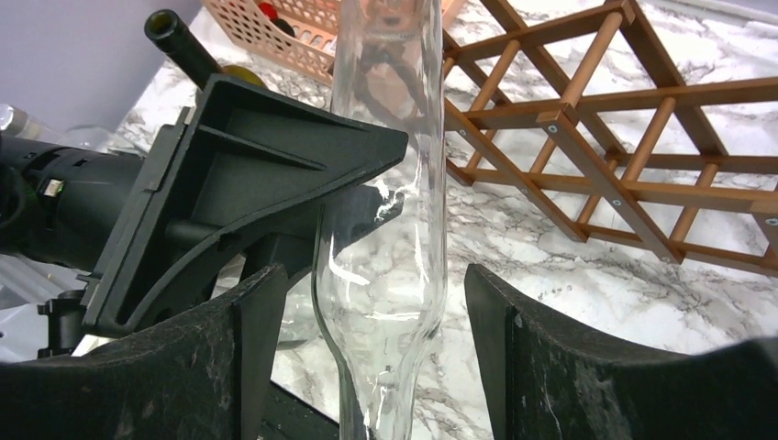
To line up with the wine bottle located at (x=166, y=27), the gripper should sidestep left.
The vertical direction in the picture that takes the reddish-brown lattice rack located at (x=555, y=115) to the wine bottle located at (x=166, y=27) is up.
In image coordinates, the gripper lies on the following side of the reddish-brown lattice rack located at (x=555, y=115): left.
